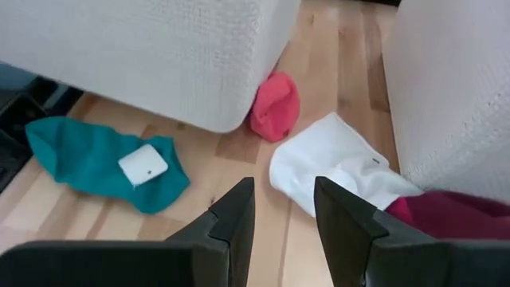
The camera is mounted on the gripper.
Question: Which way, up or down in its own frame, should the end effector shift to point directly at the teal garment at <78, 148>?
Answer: down

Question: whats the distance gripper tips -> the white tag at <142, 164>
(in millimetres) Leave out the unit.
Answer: 187

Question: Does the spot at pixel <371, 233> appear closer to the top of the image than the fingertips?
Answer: no

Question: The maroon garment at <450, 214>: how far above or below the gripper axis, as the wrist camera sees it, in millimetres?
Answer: down by 79

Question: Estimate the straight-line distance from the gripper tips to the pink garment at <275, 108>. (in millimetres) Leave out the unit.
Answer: 194

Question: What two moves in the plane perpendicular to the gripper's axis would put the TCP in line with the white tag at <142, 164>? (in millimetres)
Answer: left by 124 / down by 50

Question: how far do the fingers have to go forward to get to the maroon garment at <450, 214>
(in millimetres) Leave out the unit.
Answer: 91

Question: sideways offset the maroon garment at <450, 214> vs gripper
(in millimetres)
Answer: right by 156

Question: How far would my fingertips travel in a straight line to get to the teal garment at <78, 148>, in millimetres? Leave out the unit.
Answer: 248

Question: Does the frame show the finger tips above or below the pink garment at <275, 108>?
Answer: below

